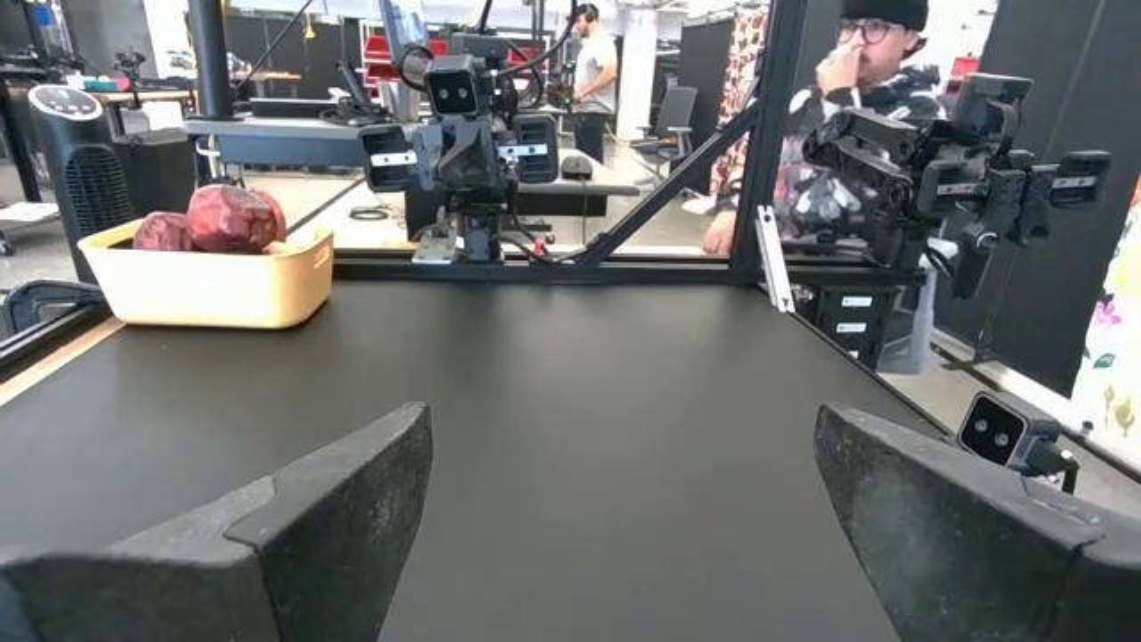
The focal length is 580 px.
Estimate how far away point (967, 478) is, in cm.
7.3
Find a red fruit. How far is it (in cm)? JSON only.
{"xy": [164, 230], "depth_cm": 52.3}
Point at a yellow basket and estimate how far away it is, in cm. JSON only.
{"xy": [168, 288], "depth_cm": 53.0}
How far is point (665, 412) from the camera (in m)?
0.476
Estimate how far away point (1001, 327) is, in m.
2.516
